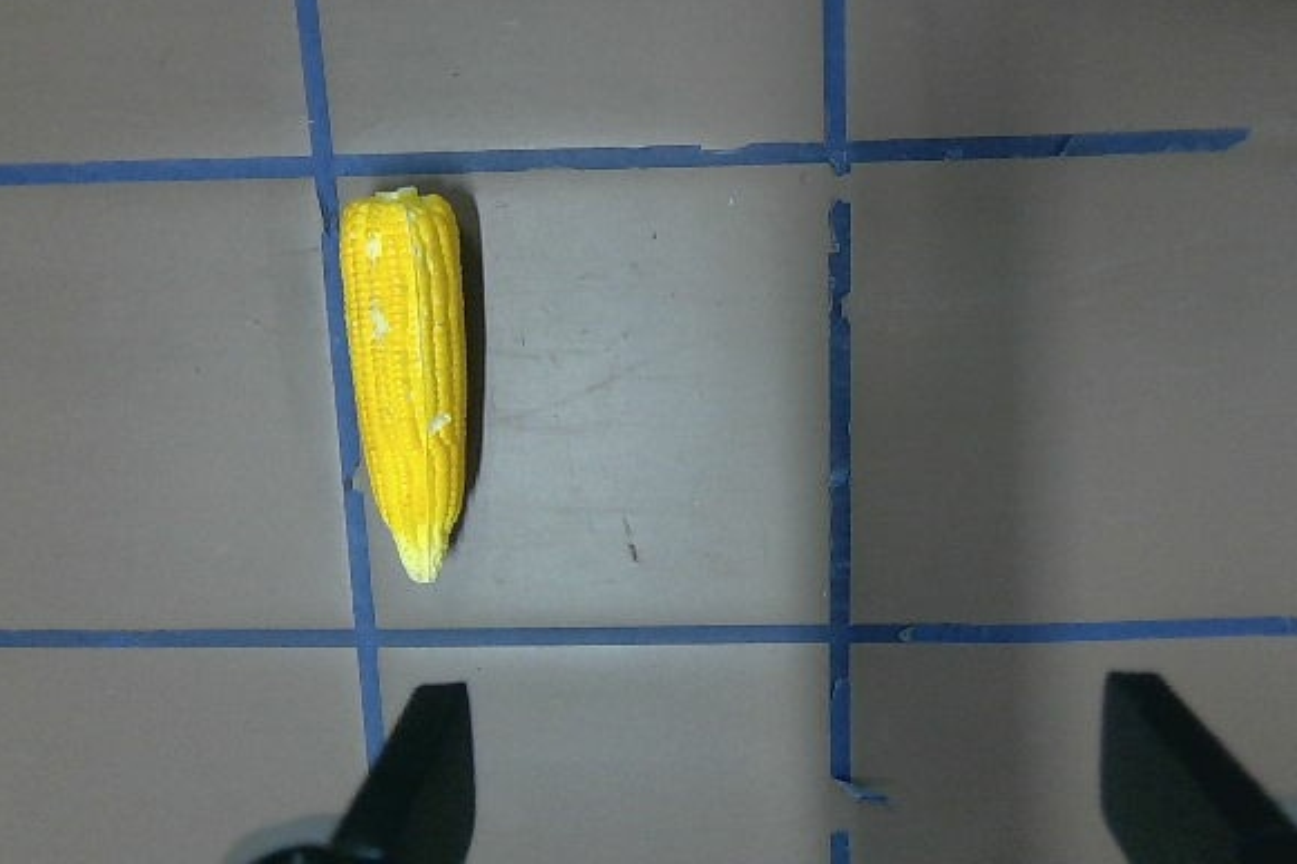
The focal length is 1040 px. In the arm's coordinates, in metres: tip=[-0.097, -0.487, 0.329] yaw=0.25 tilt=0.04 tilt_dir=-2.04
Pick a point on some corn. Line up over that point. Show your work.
Corn: pixel (396, 237)
Where the gripper would land: (748, 351)
Gap right in the picture ≈ -0.150 m
Gap up in the picture ≈ 0.060 m
Picture right, in the arm's axes = (cos(yaw), sin(yaw)) = (cos(0.25), sin(0.25)) = (0.969, 0.247)
Picture up, in the arm's axes = (-sin(yaw), cos(yaw)) = (-0.247, 0.969)
Move = gap right × picture right + gap up × picture up = -0.150 × (0.969, 0.247) + 0.060 × (-0.247, 0.969) = (-0.160, 0.021) m
New position = tip + move = (-0.097, -0.487) + (-0.160, 0.021) = (-0.257, -0.466) m
Distance to move = √((-0.160)² + 0.021²) = 0.161 m
Already lined up (within 0.02 m)? 0.161 ≥ 0.02, so no
